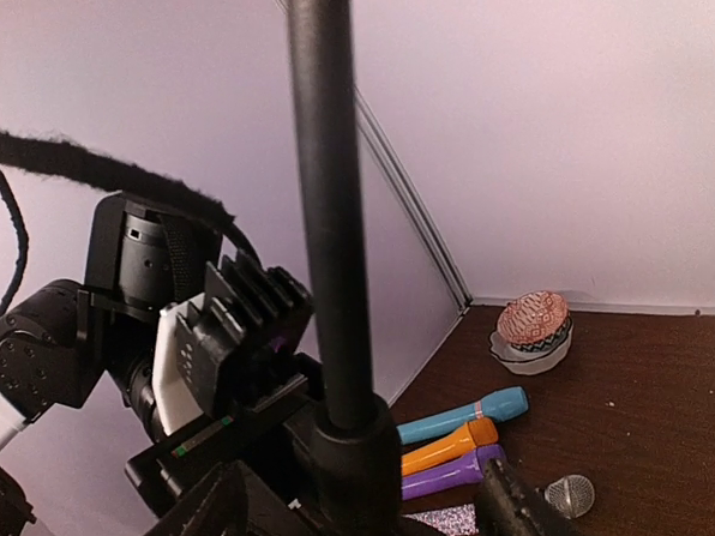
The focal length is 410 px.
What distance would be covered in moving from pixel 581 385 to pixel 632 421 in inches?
4.10

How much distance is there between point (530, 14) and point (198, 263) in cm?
49.7

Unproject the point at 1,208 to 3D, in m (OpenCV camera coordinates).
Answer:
(-0.473, -0.079, 0.393)

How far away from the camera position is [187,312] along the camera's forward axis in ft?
0.34

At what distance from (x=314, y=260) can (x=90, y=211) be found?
0.54 metres

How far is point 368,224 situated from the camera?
74.1cm

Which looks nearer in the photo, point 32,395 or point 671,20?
point 32,395

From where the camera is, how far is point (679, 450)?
0.33 meters

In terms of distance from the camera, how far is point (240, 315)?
0.10m

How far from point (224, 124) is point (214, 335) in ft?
1.88

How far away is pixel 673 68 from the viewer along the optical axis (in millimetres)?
334

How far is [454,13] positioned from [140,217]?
52.0 centimetres

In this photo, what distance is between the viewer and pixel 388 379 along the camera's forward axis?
2.490 feet

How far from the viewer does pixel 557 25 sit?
0.41 m

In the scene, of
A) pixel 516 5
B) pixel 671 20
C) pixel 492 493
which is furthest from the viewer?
pixel 516 5

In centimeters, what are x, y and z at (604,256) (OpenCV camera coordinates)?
(39.0, -1.8, 56.4)

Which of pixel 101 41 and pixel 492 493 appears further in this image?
pixel 101 41

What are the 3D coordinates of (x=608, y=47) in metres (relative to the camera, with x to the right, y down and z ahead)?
(0.305, -0.266, 0.377)

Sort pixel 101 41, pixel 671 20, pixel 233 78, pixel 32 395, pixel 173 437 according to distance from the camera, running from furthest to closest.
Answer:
pixel 233 78 → pixel 101 41 → pixel 671 20 → pixel 32 395 → pixel 173 437

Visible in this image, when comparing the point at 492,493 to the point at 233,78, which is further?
the point at 233,78

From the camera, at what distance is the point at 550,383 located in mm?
540

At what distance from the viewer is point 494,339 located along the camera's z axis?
617 millimetres

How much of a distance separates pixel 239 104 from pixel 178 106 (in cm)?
10.1
